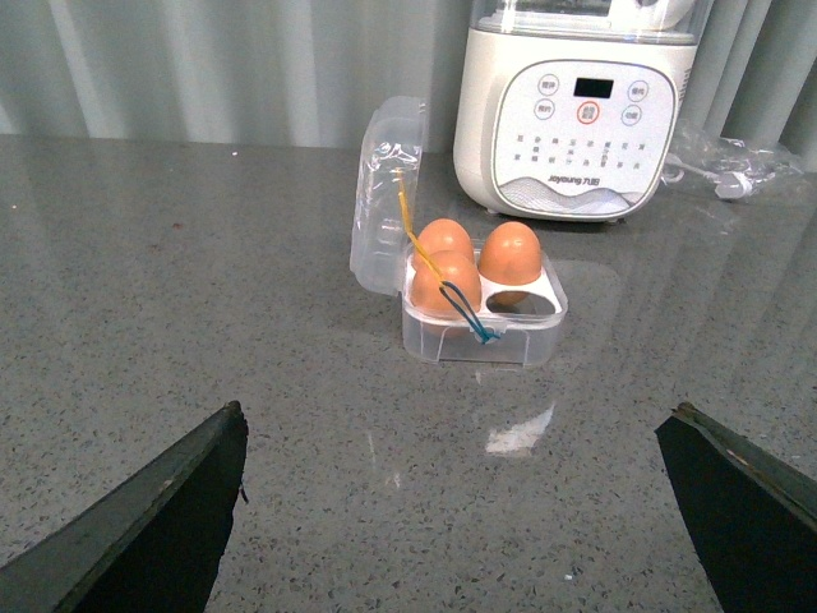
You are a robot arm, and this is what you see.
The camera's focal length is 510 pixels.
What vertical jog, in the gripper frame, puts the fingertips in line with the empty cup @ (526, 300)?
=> down 3.4 inches
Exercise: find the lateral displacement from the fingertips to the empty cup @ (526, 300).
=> right 2.7 inches
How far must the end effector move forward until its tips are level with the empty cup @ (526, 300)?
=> 8.3 inches
